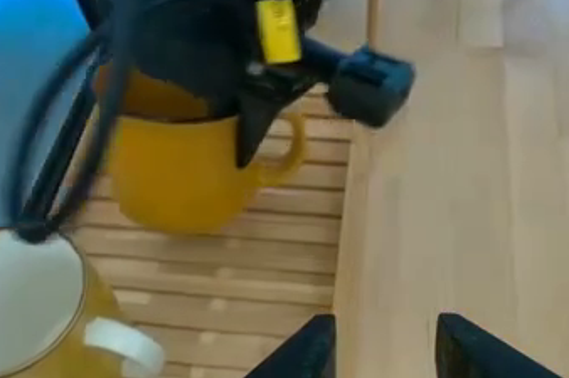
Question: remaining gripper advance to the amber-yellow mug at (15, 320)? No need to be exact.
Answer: 17 centimeters

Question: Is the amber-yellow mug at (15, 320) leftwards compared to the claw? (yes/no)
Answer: yes

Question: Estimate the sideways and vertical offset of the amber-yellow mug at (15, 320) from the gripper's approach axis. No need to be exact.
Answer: left by 18 centimeters, then down by 9 centimeters

